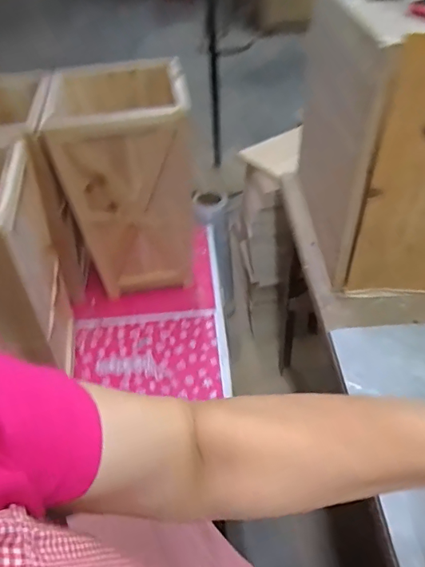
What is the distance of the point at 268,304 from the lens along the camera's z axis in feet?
4.251

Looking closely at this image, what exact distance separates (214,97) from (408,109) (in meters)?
2.048

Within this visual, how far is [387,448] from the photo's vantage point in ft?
0.869

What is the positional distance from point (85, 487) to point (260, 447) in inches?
4.38

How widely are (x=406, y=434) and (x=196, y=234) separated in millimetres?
1056

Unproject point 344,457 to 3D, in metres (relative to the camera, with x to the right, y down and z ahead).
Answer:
(0.080, 0.105, 0.277)

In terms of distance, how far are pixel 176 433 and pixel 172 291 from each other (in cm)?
79.4

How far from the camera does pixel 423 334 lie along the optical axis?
636 mm

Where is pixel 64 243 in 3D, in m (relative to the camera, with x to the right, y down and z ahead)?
(-0.314, -0.084, 0.966)

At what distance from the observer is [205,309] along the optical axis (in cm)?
104.1

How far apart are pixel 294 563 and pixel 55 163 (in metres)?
0.955

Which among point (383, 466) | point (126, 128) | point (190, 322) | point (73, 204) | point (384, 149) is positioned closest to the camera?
point (383, 466)

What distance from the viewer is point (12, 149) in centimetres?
70.2

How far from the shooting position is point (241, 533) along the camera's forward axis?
1.024 metres

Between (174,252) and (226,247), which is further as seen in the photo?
(226,247)

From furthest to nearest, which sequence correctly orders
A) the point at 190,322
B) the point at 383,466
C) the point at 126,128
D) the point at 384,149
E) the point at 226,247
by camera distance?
the point at 226,247 > the point at 190,322 > the point at 126,128 > the point at 384,149 > the point at 383,466

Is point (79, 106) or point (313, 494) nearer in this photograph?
point (313, 494)

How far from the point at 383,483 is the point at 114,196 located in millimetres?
747

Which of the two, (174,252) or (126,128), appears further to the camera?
(174,252)

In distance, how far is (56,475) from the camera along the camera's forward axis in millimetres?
239

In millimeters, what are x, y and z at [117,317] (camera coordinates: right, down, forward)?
(-216, 77, 1030)

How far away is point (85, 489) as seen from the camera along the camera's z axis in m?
0.259

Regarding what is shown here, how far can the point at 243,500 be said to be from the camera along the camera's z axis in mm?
313
